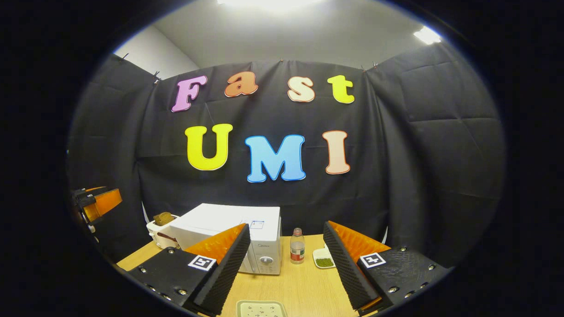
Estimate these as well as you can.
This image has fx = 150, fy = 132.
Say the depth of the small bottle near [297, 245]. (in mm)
Approximately 455 mm
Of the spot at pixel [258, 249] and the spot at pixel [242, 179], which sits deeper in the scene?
The spot at pixel [242, 179]
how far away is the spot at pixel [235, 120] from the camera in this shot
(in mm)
Approximately 832 mm
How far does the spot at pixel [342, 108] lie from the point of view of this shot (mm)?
Approximately 871 mm
